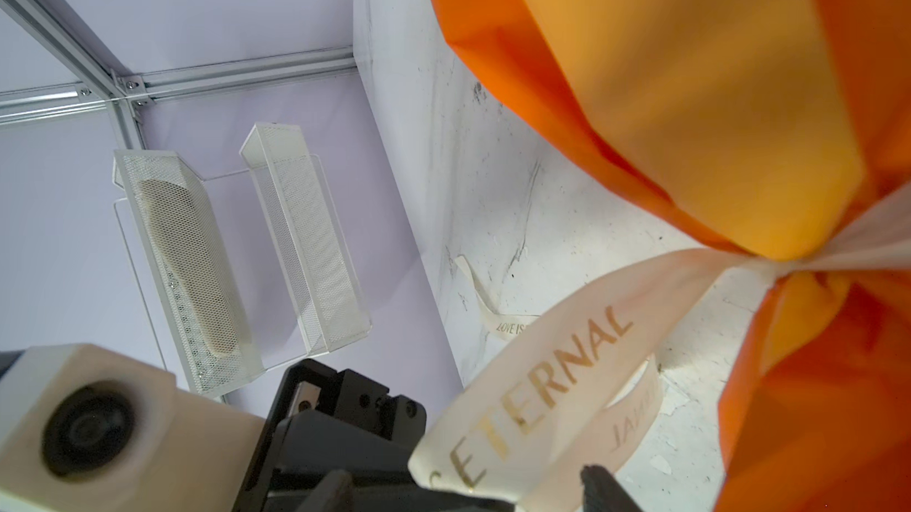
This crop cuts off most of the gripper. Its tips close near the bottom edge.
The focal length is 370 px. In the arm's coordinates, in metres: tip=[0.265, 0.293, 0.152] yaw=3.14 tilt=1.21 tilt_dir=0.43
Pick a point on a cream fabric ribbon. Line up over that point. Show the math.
Cream fabric ribbon: pixel (537, 420)
Going straight down, the gripper lands at: (811, 306)
Offset right in the image ~ -0.002 m
Offset up in the image ~ 0.013 m, ignoring height (the point only appears below the landing spot because of the viewpoint)
Image right, in the arm's axes = (cos(yaw), sin(yaw)) = (cos(3.14), sin(3.14)) = (-1.000, 0.002)
Image up, in the arm's axes = (-sin(yaw), cos(yaw)) = (-0.002, -1.000)
Move = offset right * image right + offset up * image up = -0.002 * (-1.000, 0.002) + 0.013 * (-0.002, -1.000) = (0.002, -0.013) m
New position = tip + move = (0.265, 0.293) + (0.002, -0.013) = (0.267, 0.280) m
Distance to move = sqrt(0.002**2 + (-0.013)**2) = 0.013 m
Lined up before moving (within 0.02 m)? 0.013 < 0.02, so yes
